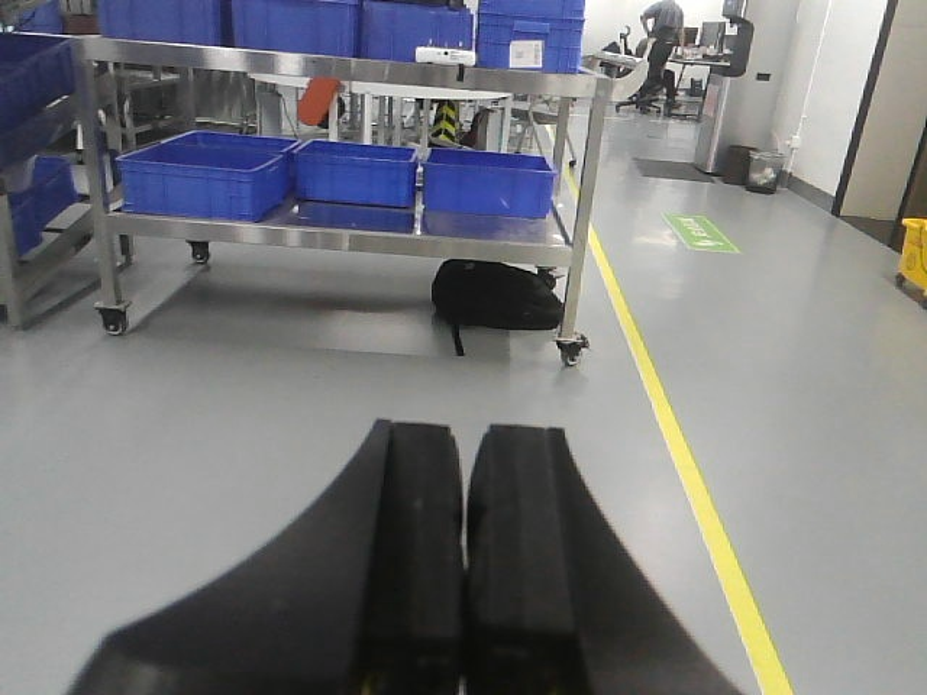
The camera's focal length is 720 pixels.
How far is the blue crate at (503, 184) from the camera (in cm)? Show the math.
Actual size ~ 41.0 cm
Edge pixels: (425, 178), (552, 188)
Size in pixels = sqrt((552 - 425)**2 + (188 - 178)**2) = 127 px
Distance = focal length * actual size / size in pixels = 720 * 41.0 / 127 = 232.4 cm
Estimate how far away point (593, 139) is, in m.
2.011
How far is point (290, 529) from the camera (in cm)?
8.7
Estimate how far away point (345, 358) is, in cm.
212.6
